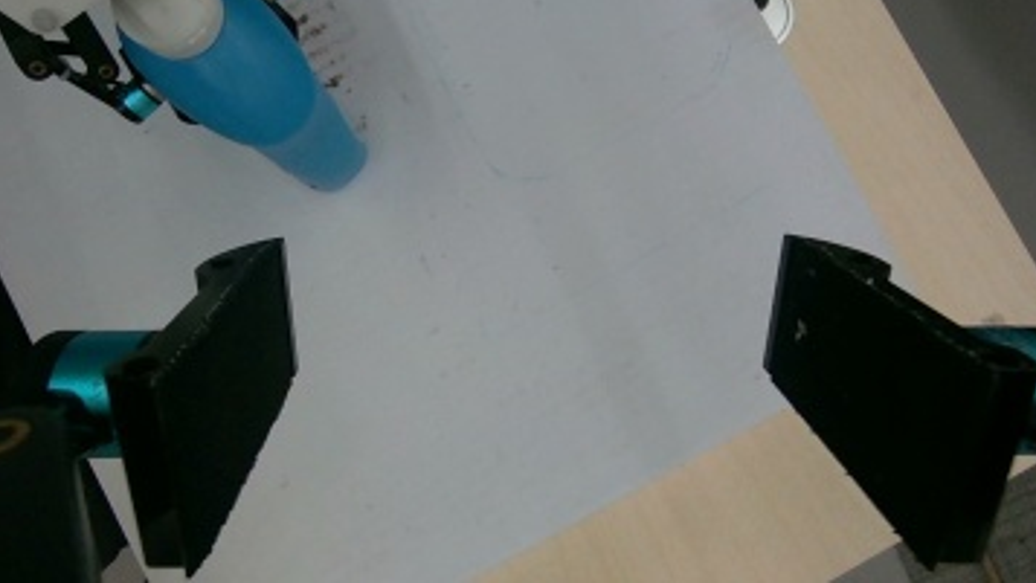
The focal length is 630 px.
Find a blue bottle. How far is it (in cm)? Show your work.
Position in the image: (210, 44)
Edge pixels: (199, 120), (285, 33)
Apparent size = √((285 - 199)² + (120 - 33)²) = 122 px
Actual size ≈ 4.6 cm
Distance from the camera = focal length · actual size / apparent size = 630 · 4.6 / 122 = 23.8 cm
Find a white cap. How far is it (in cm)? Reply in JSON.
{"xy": [166, 7], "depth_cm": 20.6}
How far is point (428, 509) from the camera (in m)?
0.381
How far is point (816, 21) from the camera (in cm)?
42.7
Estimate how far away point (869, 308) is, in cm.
7.9
